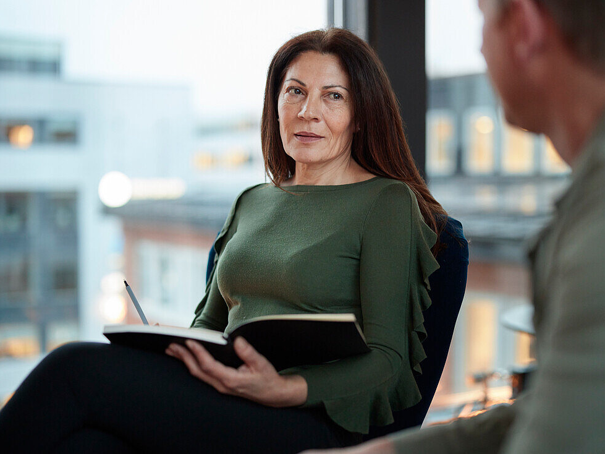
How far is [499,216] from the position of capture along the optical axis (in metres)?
4.62

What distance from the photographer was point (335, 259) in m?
1.41

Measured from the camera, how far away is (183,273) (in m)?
2.87

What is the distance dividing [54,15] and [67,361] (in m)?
1.66

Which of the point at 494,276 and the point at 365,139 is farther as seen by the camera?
the point at 494,276

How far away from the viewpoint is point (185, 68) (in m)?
2.64

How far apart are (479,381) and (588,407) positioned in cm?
254

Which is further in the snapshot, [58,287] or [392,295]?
[58,287]

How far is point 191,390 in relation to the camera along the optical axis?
1120 mm

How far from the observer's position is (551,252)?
0.58 m

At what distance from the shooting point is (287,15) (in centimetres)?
275

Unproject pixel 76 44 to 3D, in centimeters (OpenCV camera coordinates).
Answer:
(-82, -67, 242)

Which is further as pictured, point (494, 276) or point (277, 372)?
point (494, 276)

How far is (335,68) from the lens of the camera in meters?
1.60

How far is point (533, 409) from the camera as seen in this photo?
51 centimetres

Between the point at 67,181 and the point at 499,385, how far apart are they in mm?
2804

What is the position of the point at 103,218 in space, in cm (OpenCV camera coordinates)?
(-79, -4, 263)

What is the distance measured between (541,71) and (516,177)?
4165mm

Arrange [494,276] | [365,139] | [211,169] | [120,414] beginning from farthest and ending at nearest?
[494,276]
[211,169]
[365,139]
[120,414]

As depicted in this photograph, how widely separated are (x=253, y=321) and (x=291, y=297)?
13.5 inches

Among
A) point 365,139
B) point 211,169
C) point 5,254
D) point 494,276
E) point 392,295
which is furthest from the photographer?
point 494,276

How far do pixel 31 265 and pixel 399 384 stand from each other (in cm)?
168

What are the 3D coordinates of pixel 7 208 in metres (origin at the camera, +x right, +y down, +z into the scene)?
(-1.06, -0.07, 2.38)
